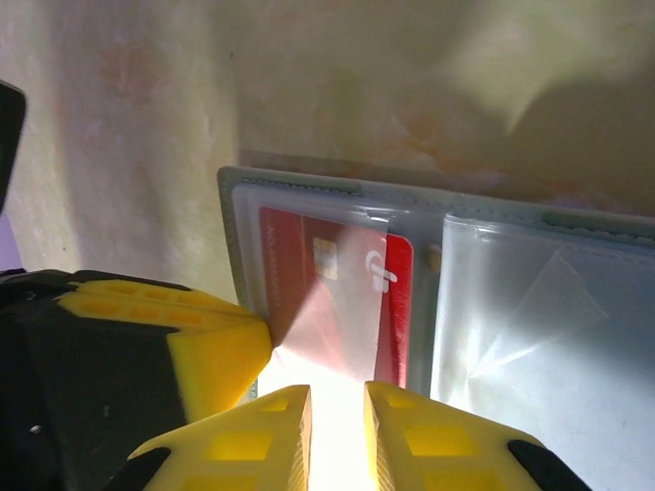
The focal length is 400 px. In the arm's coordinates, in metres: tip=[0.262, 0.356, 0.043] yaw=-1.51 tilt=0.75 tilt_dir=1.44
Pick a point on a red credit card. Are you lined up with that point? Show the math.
Red credit card: pixel (325, 274)
Spot straight below the gripper: (385, 366)
Offset right in the image ≈ -0.019 m
Offset up in the image ≈ 0.022 m
Image right, in the arm's axes = (cos(yaw), sin(yaw)) = (cos(-1.51), sin(-1.51)) = (0.061, -0.998)
Image up, in the arm's axes = (-sin(yaw), cos(yaw)) = (0.998, 0.061)
Move = offset right · image right + offset up · image up = -0.019 · (0.061, -0.998) + 0.022 · (0.998, 0.061) = (0.021, 0.020) m
Target = tip + move = (0.262, 0.356) + (0.021, 0.020) = (0.283, 0.376) m
Distance to move = √(0.021² + 0.020²) = 0.029 m
Lined up (within 0.02 m)? 0.029 ≥ 0.02, so no
